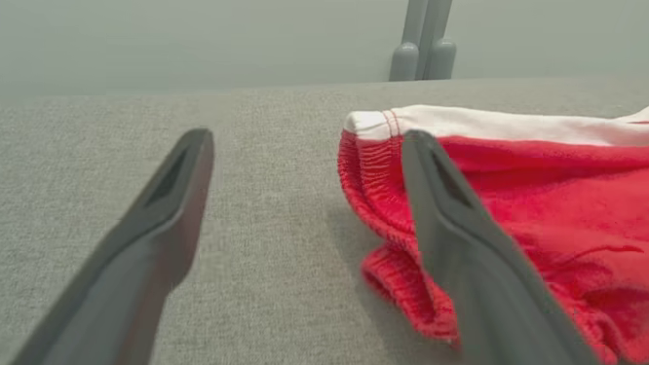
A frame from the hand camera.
(1) Relative to the camera, is the surface at <11, 317> nearer than the surface at <90, 3>? (yes/no)
Solution: Yes
(2) What's the distance from my viewpoint to the surface at <300, 135>?
Solution: 30.3 cm
(3) Is the surface at <46, 354> farther from the camera than the surface at <543, 233>, or is it the other way around?
Solution: The surface at <543, 233>
(4) How far apart are the surface at <317, 19> and the surface at <11, 317> in real space, point to point?
Solution: 53.4 cm
(5) please estimate depth for the surface at <285, 337>
Solution: 19.9 cm
(6) What depth does the camera see the surface at <317, 19> at?
Solution: 63.3 cm
